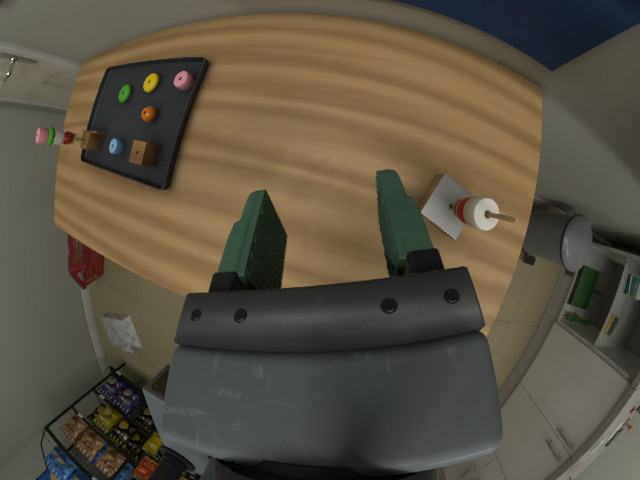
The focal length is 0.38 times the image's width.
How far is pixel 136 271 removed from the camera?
36.7 cm

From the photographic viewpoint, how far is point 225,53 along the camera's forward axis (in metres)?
0.28

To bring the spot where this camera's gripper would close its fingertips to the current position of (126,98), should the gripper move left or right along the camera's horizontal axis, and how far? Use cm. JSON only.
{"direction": "left", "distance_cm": 36.9}

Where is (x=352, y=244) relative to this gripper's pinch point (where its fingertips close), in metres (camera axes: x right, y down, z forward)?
(0.038, 0.024, 0.176)

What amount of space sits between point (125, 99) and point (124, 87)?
28mm

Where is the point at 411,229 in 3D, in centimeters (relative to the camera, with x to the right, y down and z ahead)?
(3.3, -0.4, 8.3)

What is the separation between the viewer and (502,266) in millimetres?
282

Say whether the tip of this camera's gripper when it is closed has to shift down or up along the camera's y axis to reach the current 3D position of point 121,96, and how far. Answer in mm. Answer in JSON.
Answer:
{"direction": "up", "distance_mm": 256}

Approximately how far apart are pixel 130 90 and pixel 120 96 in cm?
2.6

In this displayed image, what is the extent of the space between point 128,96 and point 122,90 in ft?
0.08

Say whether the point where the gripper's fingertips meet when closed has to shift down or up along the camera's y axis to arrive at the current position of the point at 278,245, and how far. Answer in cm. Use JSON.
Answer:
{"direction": "down", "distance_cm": 2.1}

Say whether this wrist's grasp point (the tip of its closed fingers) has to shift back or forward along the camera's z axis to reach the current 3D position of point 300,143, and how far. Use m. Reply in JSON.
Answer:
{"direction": "forward", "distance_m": 0.162}

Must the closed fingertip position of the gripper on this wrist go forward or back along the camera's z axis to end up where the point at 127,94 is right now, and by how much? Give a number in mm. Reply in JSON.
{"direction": "forward", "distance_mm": 164}

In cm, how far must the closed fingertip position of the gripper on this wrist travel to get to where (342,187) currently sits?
17.3

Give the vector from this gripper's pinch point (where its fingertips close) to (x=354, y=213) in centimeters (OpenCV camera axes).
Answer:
(3.9, -1.5, 16.9)

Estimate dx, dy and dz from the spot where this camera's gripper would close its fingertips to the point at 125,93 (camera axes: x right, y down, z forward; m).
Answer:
(-0.369, -0.258, 0.162)

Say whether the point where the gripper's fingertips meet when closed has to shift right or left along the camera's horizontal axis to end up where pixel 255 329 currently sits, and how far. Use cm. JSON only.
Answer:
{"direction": "left", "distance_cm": 2.2}

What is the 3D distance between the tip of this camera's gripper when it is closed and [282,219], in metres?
0.19

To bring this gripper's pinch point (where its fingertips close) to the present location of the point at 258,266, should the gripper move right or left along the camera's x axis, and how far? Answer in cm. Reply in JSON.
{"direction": "left", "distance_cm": 3.0}

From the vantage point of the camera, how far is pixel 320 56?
0.27 m
